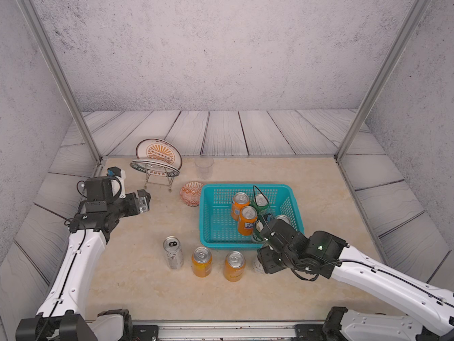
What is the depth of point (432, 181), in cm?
76.5
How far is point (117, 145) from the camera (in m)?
1.22
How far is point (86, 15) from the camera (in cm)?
81.3
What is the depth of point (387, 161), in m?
0.95
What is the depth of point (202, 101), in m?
1.04
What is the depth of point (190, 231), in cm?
98.3
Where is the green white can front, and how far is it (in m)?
(257, 236), 0.866 m
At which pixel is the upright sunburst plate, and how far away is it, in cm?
(155, 149), 105.5 cm
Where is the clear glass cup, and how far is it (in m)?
(204, 170), 1.155 m
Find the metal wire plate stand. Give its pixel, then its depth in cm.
(163, 176), 110.9 cm
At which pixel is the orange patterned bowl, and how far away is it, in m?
(190, 192), 1.077 m
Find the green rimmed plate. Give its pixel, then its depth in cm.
(149, 166), 102.6 cm
